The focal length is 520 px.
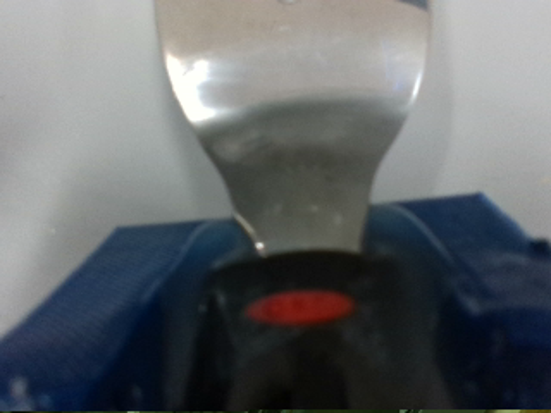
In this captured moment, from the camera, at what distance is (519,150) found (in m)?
0.106

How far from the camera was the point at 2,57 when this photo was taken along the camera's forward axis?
11.5 centimetres

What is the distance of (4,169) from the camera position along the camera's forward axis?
4.31 inches
